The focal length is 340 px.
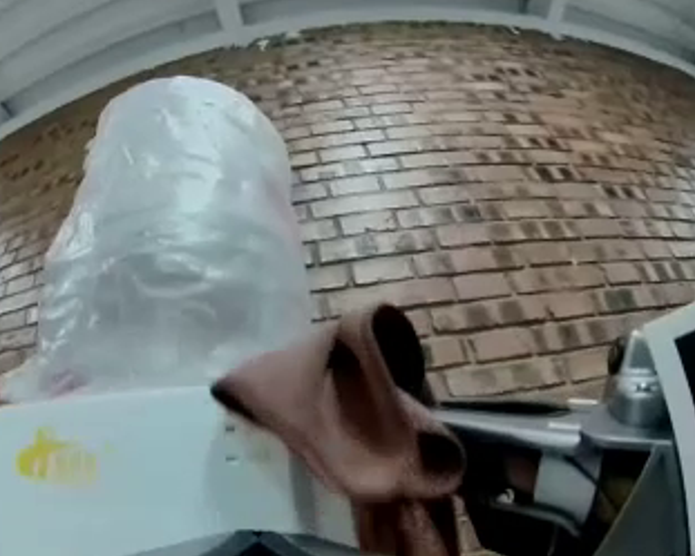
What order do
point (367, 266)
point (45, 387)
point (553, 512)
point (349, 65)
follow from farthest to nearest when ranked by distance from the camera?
point (349, 65)
point (367, 266)
point (45, 387)
point (553, 512)

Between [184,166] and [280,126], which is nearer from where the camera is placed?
[184,166]

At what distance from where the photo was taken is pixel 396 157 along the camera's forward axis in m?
0.870

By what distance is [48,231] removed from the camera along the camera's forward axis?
75.8 cm

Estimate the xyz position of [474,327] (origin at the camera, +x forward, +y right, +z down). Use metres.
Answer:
(0.624, 0.233, 0.082)

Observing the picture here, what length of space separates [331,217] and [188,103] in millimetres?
446

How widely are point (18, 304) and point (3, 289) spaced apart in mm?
121

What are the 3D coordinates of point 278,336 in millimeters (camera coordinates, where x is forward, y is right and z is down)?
(268, -55, 46)

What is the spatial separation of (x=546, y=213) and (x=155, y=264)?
0.845 metres

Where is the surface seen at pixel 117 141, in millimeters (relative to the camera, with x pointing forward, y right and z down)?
(290, -217, -151)

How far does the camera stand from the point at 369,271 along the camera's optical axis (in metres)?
0.678

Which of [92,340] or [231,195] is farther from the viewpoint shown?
[231,195]

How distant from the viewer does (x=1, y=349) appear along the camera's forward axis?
54.5cm

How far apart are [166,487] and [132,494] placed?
16 millimetres

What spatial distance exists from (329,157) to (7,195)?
46.18 inches

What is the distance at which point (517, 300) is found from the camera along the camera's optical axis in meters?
0.661

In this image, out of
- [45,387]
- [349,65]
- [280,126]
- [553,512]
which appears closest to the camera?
[553,512]

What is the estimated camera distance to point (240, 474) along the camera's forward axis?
0.357 ft

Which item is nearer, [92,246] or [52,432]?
[52,432]

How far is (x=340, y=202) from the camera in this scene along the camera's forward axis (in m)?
0.781

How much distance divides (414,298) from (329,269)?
170mm

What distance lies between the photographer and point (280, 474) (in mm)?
111

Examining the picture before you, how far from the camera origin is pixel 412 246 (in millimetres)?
716
